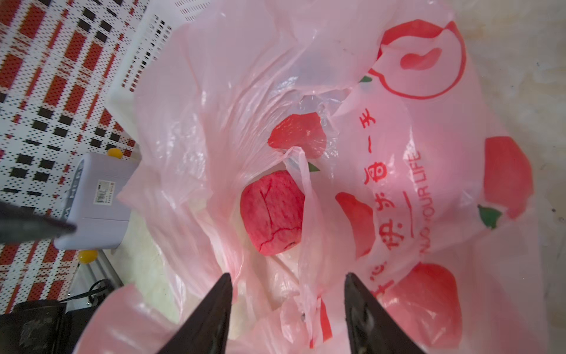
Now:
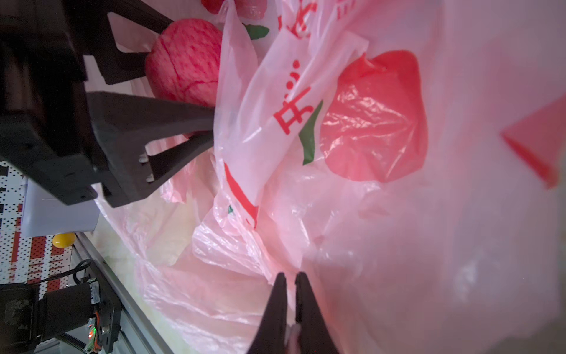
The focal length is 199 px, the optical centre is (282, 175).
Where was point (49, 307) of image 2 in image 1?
[74, 324]
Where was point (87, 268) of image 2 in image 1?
[104, 290]
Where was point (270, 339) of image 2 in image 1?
on the gripper
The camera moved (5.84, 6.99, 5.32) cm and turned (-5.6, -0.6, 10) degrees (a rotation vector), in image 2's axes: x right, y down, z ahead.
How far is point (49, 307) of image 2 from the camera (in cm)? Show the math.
In image 1: (74, 324)
Lens distortion: small, but non-square pixels can throw off triangulation
Depth by eye ≈ 29.6 cm
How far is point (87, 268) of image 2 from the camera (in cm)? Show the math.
In image 1: (104, 290)
Lens distortion: small, but non-square pixels can throw off triangulation
Depth by eye ≈ 38.7 cm
